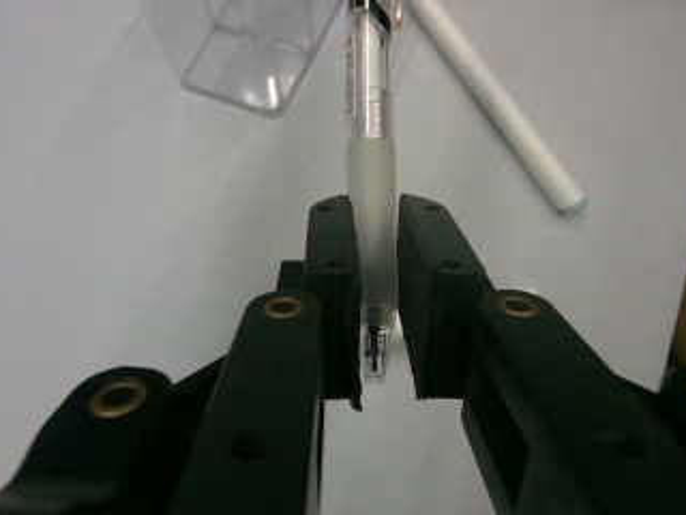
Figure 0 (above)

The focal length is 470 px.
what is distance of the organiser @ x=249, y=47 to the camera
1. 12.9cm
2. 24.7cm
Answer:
2
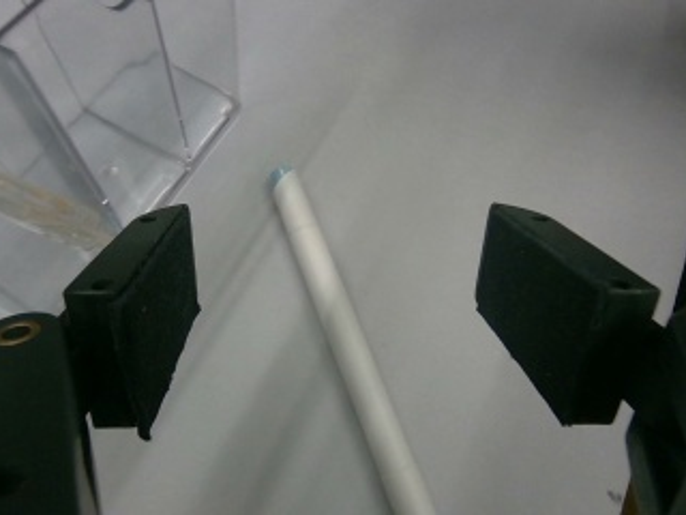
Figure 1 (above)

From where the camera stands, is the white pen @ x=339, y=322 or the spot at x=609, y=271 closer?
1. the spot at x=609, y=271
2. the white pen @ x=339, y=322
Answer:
1
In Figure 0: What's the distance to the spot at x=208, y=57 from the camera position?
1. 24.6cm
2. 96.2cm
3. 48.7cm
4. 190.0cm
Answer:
1
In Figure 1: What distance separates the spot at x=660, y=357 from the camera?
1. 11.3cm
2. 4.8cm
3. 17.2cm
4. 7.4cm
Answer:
4
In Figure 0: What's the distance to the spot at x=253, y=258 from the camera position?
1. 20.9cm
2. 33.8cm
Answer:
1
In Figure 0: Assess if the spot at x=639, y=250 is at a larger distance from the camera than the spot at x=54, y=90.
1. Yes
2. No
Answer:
2
